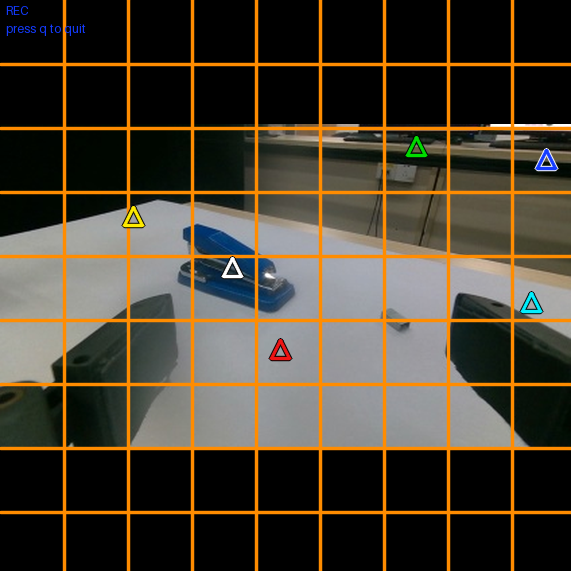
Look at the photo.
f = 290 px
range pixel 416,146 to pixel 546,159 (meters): 0.46
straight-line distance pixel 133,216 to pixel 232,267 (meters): 0.36
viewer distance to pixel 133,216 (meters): 0.56
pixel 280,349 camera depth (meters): 0.24
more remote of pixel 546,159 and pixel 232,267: pixel 546,159
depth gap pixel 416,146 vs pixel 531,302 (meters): 0.98
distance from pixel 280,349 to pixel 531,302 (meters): 0.27
